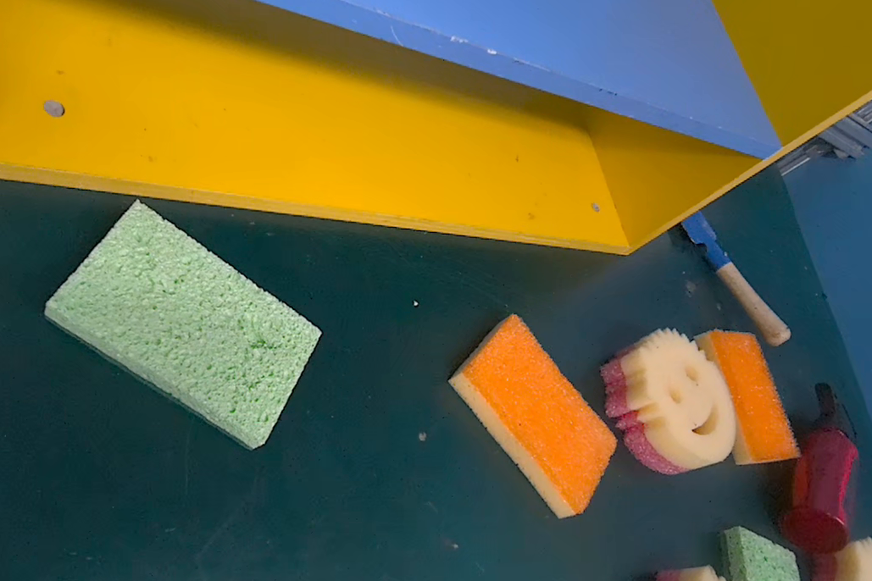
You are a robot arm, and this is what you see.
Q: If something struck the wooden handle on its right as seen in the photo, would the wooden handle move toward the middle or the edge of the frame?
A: The middle.
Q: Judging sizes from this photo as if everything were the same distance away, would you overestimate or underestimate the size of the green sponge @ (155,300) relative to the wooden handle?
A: Overestimate.
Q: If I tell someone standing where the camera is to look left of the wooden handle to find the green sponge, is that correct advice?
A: Yes.
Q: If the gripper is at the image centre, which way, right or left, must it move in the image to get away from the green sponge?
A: Right.
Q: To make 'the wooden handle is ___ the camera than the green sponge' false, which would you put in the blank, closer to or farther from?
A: Closer to.
